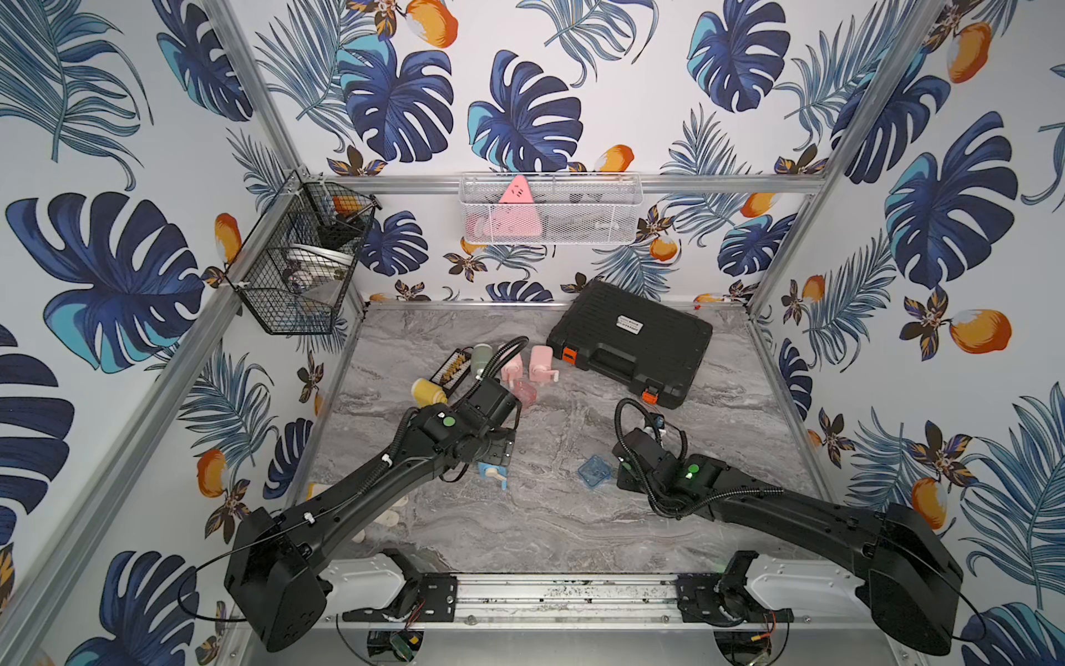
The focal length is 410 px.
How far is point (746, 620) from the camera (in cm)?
67.4
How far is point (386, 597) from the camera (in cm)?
62.3
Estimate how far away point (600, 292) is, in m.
1.191
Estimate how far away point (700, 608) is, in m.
0.745
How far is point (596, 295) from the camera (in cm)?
117.5
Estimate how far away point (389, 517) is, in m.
0.851
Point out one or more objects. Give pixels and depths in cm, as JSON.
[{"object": "blue transparent tray", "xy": [593, 470], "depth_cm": 92.2}, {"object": "black yellow small box", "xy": [451, 368], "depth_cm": 108.0}, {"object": "black plastic tool case", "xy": [670, 349], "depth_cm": 104.9}]
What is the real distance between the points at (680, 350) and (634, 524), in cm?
43.7
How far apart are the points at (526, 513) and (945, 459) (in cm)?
73.0
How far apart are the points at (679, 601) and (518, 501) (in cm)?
35.0
